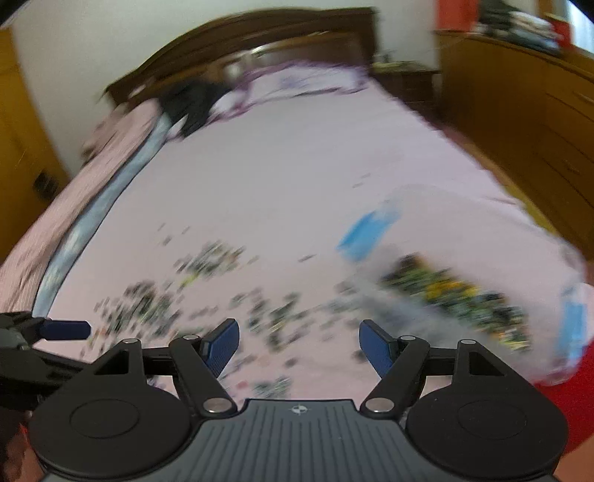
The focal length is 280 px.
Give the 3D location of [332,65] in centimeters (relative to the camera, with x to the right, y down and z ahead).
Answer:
(20.6, -124.1, 145.2)

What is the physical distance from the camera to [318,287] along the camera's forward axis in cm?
43.0

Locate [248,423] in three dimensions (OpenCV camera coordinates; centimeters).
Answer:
(-1.1, 3.5, 5.0)

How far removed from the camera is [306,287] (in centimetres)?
43.4

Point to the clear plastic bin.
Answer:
(456, 289)

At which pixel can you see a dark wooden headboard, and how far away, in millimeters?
(241, 44), 1439 millimeters

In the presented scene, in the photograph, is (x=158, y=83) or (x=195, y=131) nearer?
(x=195, y=131)

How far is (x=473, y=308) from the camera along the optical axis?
32.5 centimetres

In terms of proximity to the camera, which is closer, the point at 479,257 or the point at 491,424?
the point at 491,424

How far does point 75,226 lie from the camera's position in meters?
0.751

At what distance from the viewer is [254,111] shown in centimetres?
131.3

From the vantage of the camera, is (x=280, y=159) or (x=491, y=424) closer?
(x=491, y=424)

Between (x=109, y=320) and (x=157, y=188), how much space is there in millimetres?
576

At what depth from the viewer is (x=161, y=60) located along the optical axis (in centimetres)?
142.9

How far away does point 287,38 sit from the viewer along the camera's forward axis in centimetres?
142.7

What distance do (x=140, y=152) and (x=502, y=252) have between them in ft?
4.995

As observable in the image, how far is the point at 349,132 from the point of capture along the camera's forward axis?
851 millimetres

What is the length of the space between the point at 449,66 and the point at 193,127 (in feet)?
5.843

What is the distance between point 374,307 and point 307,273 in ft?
0.472
